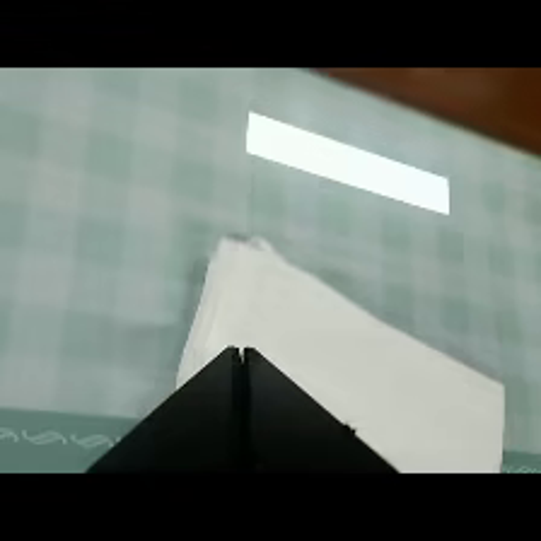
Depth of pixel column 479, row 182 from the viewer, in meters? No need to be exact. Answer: 0.69 m
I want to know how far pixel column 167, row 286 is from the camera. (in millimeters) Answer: 495 mm
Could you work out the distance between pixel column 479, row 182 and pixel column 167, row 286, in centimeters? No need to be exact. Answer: 41 cm
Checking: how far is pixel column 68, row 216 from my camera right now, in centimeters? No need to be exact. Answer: 47 cm
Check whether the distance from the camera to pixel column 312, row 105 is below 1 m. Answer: yes
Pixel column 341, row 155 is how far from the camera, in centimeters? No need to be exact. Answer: 61 cm
